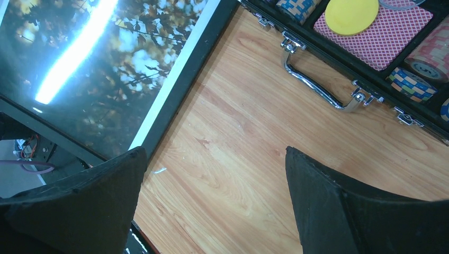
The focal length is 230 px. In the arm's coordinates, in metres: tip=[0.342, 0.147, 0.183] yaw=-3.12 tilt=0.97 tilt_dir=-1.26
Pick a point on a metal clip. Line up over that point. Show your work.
Metal clip: at (407, 120)
Where the gripper would land: (268, 142)
Gap right in the image: about 0.142 m
Gap up in the image: about 0.024 m
Image right, in the arm's axes = (cos(yaw), sin(yaw)) = (cos(-3.12), sin(-3.12)) = (-1.000, -0.022)
Image up, in the arm's axes = (-sin(yaw), cos(yaw)) = (0.022, -1.000)
Move = gap right * image right + gap up * image up = 0.142 * (-1.000, -0.022) + 0.024 * (0.022, -1.000) = (-0.141, -0.027) m
Goal = tip + move = (0.342, 0.147) + (-0.141, -0.027) = (0.201, 0.120) m
Distance to move = sqrt((-0.141)^2 + (-0.027)^2) = 0.144 m
Lined up before the move (within 0.02 m)? 0.144 >= 0.02, so no
